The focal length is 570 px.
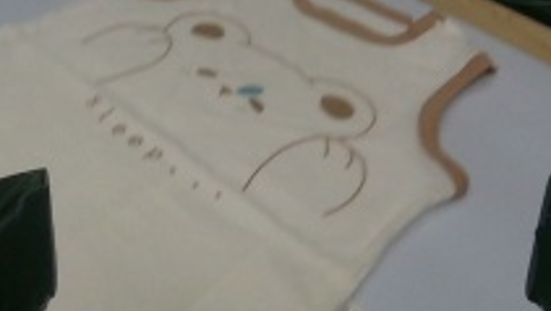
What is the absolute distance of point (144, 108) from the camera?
1.057 feet

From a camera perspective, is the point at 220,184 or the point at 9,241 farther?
the point at 220,184

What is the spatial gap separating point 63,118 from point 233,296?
0.473ft

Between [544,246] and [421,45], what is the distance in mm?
341

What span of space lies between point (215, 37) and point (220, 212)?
0.517 feet

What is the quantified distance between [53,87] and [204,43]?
106 millimetres

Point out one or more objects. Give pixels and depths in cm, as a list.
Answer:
- bodysuit [113,236]: 25.3 cm

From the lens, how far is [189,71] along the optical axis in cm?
35.3

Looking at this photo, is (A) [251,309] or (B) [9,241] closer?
(B) [9,241]

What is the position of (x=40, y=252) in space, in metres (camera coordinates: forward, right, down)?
(0.083, -0.035, 0.015)

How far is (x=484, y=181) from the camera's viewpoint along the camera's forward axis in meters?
0.317

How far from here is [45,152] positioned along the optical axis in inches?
11.24

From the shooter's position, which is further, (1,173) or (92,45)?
(92,45)

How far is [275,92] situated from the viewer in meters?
0.350

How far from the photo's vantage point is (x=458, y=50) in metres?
0.413

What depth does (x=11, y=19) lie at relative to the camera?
37.3cm

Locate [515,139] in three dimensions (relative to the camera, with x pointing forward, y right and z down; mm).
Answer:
(348, 142, -9)

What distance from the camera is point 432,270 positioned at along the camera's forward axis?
0.266m
